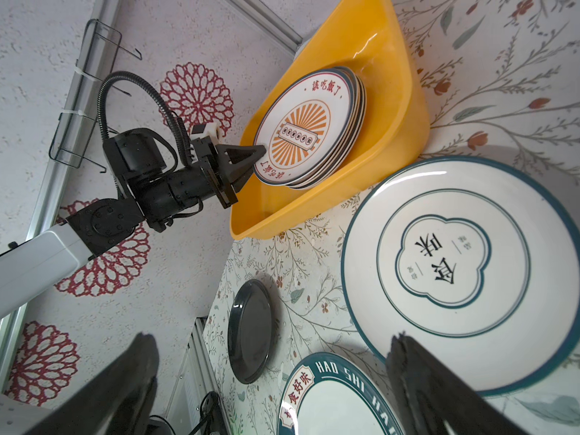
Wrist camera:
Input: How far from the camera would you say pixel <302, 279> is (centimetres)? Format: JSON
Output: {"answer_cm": 36.1}
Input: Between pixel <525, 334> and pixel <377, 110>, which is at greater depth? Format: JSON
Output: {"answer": "pixel <377, 110>"}
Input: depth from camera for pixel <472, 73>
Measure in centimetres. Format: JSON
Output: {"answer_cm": 23.9}
